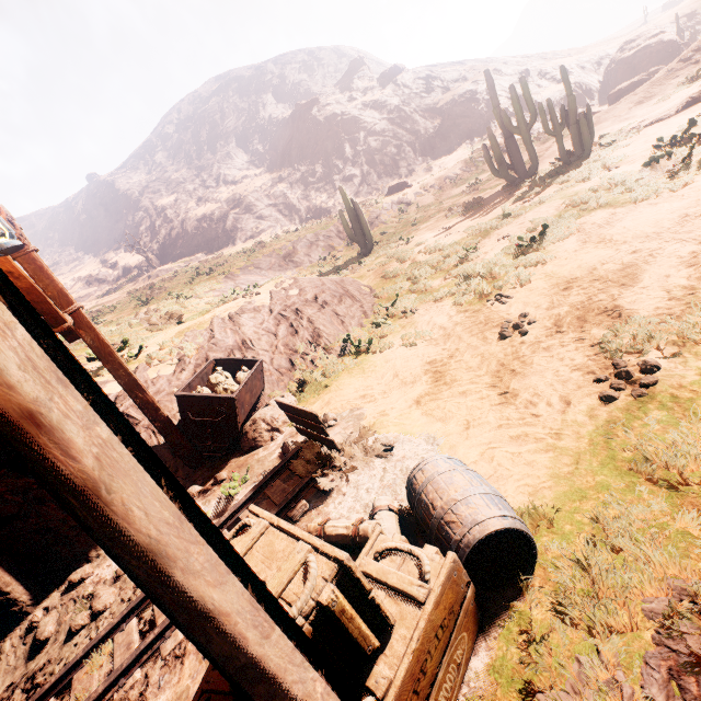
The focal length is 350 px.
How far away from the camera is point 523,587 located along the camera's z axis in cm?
237

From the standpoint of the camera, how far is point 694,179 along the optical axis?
7996mm

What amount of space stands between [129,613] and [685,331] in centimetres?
685

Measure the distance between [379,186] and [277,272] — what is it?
2630 centimetres

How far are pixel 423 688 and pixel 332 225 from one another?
30.7 meters

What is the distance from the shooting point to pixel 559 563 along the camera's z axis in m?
2.49

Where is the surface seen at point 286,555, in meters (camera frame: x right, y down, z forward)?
(-0.37, 1.18, 2.01)

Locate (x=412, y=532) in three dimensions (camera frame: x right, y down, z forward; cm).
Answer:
(57, 167, 321)

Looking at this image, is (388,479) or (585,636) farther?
(388,479)

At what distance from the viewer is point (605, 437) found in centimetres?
330

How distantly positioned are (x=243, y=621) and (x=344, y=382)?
6.04 metres

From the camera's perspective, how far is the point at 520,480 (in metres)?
3.34

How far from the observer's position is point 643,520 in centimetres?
247

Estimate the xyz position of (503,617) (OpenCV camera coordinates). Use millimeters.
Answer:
(1017, 1776, 2334)

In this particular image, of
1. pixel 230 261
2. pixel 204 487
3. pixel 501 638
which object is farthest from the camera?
pixel 230 261

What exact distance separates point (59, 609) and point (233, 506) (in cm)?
259

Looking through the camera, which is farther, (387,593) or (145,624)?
(145,624)

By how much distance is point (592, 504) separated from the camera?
2775 millimetres

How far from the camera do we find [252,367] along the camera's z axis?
23.3 ft

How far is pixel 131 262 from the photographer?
57219 mm

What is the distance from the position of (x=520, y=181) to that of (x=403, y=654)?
21.7 m

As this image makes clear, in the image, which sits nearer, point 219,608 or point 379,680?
point 219,608

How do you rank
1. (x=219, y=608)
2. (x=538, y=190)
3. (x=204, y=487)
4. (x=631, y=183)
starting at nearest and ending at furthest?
(x=219, y=608), (x=204, y=487), (x=631, y=183), (x=538, y=190)
